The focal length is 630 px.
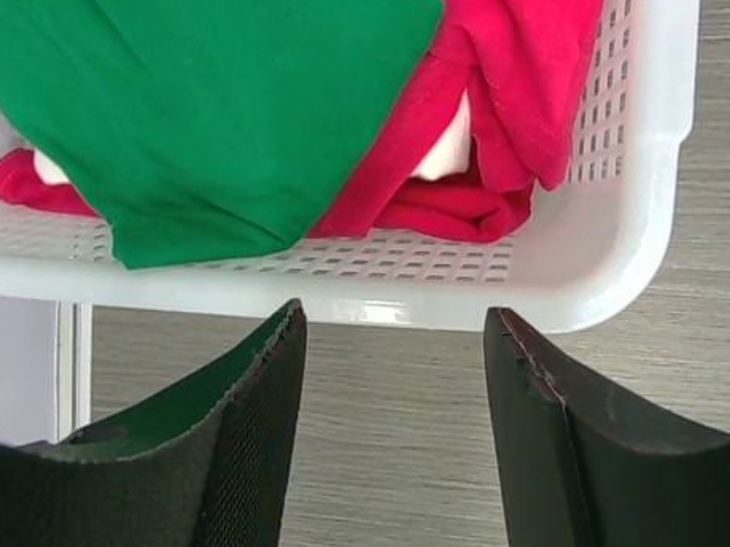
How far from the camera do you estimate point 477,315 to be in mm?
197

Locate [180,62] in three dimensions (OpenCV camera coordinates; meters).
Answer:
(-0.066, -0.075, 0.224)

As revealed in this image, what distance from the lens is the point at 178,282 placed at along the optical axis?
228 millimetres

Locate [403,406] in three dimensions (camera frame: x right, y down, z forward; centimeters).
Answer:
(2.0, 6.6, 31.6)

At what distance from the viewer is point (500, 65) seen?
21.9cm

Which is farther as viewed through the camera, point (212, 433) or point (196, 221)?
point (196, 221)

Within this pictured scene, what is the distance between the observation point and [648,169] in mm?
179

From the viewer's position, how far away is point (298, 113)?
0.715 ft

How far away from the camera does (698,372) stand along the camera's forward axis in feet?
0.907

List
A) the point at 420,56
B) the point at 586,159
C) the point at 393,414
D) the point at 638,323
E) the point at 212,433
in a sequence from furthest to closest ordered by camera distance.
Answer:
the point at 393,414, the point at 638,323, the point at 586,159, the point at 420,56, the point at 212,433

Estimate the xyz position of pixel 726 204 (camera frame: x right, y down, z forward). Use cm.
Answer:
(16.2, -3.1, 26.6)

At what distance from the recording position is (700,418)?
0.278m

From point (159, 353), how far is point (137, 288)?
0.425ft

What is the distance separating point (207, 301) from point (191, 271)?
0.015 meters

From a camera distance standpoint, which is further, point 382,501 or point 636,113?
point 382,501

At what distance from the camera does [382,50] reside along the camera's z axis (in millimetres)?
202

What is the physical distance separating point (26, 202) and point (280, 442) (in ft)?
0.866

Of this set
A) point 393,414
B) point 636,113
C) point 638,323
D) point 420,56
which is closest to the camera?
point 636,113

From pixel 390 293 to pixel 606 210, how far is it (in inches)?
2.97

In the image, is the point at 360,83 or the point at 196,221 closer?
the point at 360,83

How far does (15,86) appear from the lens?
0.278 meters

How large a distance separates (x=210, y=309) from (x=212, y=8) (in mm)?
102

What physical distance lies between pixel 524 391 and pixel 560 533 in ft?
0.081
